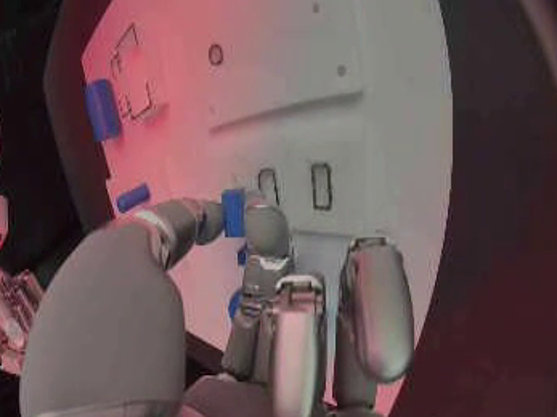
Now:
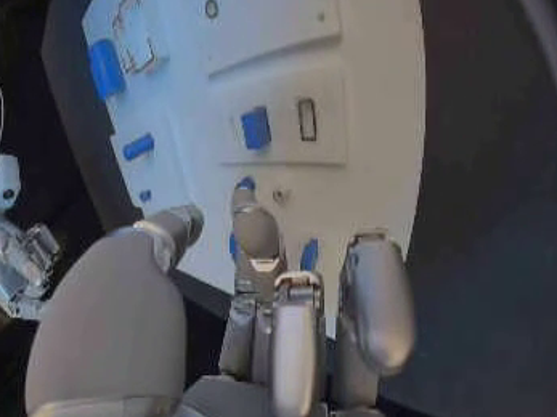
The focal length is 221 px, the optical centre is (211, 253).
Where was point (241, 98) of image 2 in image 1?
[247, 157]
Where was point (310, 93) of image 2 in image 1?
[325, 157]
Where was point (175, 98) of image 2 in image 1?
[174, 150]
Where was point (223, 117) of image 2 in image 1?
[227, 176]
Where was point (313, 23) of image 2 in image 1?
[332, 77]
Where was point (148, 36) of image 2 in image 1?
[147, 80]
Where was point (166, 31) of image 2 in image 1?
[166, 76]
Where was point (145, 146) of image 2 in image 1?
[141, 197]
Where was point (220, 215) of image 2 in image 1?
[220, 278]
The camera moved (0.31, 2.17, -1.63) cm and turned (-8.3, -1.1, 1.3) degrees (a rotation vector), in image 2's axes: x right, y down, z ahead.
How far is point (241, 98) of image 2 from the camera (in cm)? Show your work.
Same point in image 1: (247, 157)
Lens distortion: too large to triangulate
Estimated depth ≈ 16.0 cm
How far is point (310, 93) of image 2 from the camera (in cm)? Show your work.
Same point in image 1: (325, 157)
Lens distortion: too large to triangulate
Estimated depth ≈ 12.4 cm
